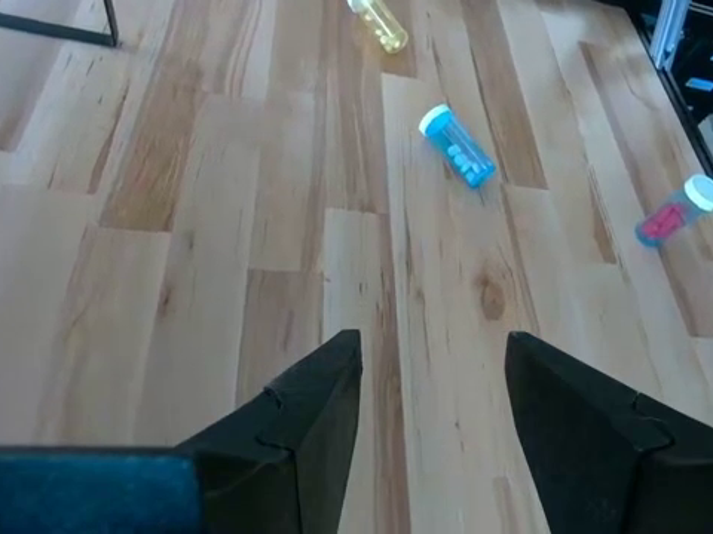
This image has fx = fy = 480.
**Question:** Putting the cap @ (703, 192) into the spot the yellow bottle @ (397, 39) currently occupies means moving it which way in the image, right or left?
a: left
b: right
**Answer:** a: left

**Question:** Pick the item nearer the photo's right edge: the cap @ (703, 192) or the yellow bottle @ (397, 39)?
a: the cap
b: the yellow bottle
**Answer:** a: the cap

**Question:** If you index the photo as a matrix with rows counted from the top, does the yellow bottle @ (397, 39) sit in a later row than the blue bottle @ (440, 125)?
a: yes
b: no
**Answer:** b: no

